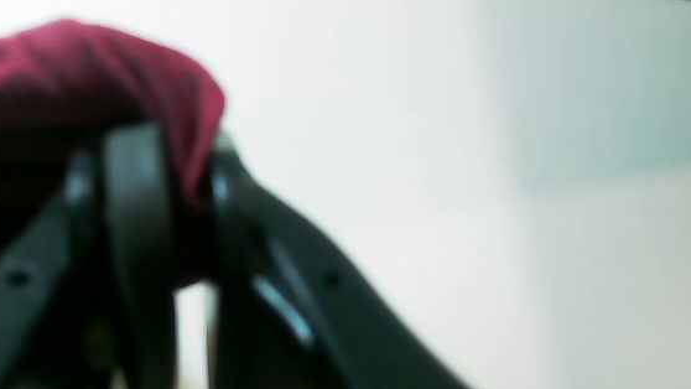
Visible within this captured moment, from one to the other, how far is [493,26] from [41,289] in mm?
372

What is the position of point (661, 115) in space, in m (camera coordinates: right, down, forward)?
(0.161, -0.040, 0.411)

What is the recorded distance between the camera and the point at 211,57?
1.108 ft

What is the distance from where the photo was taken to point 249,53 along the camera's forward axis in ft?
1.14

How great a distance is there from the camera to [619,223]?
357 millimetres

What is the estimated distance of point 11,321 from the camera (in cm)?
7.0

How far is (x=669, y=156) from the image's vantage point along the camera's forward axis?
394 millimetres

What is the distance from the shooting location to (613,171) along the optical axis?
14.80 inches

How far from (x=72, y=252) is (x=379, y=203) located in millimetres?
239

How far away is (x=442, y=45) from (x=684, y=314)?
173mm

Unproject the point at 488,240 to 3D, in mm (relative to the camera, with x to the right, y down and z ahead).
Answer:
(60, 21, 327)

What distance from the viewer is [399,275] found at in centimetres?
30.1

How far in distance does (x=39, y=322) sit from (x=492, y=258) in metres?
0.27

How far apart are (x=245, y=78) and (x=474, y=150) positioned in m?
0.12

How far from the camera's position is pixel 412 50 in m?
0.39

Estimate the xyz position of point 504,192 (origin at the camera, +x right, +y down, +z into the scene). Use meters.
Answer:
(0.071, 0.000, 0.347)

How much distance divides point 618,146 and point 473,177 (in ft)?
0.29

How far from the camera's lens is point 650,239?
0.36m
